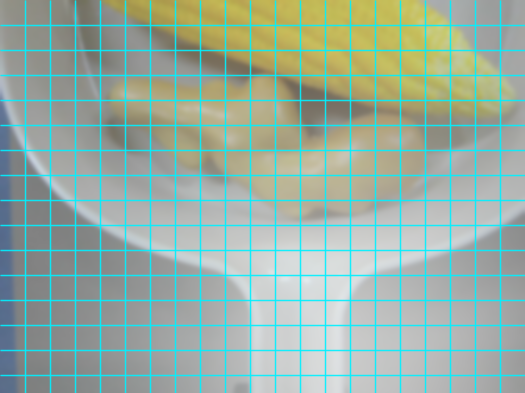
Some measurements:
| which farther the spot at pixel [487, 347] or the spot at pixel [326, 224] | the spot at pixel [487, 347] |
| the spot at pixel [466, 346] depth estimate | 19.1 centimeters |
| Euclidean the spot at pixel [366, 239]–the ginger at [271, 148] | 5.0 centimeters |
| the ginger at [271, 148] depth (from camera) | 14.8 centimeters |
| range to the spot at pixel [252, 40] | 14.8 centimeters |
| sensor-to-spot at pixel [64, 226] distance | 19.4 centimeters |
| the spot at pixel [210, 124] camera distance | 14.7 centimeters |
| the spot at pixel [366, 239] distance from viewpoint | 14.3 centimeters |
